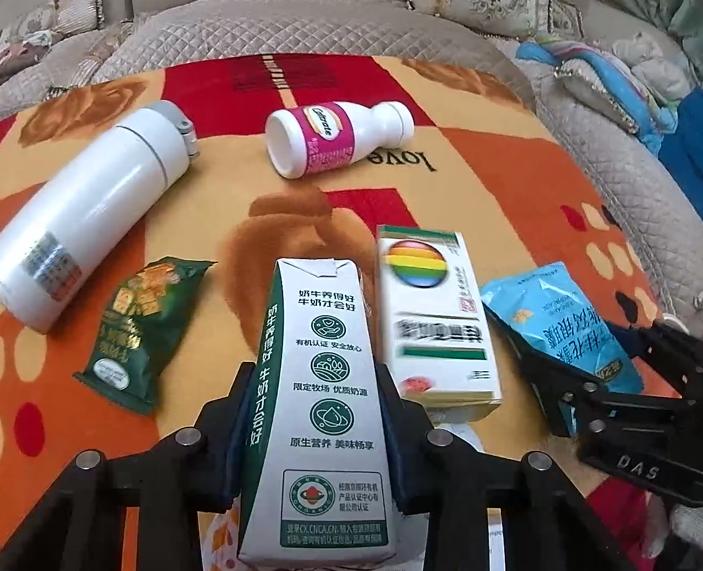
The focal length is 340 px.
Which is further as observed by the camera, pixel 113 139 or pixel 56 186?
pixel 113 139

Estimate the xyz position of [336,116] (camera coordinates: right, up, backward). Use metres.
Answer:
(-0.008, 0.114, -0.210)

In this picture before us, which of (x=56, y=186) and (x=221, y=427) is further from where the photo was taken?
(x=56, y=186)

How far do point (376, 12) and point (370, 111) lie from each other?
1.002 m

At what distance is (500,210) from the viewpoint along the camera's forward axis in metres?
0.254

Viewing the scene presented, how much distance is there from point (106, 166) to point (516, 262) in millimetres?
277

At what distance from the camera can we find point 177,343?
163 millimetres

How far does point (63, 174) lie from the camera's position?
13.9 cm

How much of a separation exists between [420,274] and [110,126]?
32.9 cm

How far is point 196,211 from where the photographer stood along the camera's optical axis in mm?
211

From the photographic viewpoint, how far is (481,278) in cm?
21.5

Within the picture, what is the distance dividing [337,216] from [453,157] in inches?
5.29

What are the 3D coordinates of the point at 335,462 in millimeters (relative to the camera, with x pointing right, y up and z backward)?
(-3, -45, -78)

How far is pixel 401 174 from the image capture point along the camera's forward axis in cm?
25.6

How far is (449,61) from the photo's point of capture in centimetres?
82.1

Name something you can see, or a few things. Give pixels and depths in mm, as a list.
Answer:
- patterned blanket (484,162): 285 mm
- rainbow circle (417,263): 173 mm
- white flask (85,223): 144 mm
- pink-labelled bottle (334,137): 210 mm
- green snack packet (140,329): 142 mm

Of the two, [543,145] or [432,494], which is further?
[543,145]

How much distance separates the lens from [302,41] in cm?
73.2
